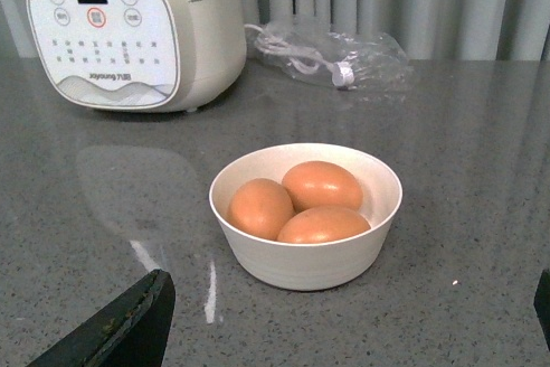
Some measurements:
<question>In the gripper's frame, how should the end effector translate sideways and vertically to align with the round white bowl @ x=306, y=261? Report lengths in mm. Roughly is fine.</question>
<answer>11 to the left and 86 down</answer>
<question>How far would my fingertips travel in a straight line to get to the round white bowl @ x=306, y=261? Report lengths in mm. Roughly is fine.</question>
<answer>140</answer>
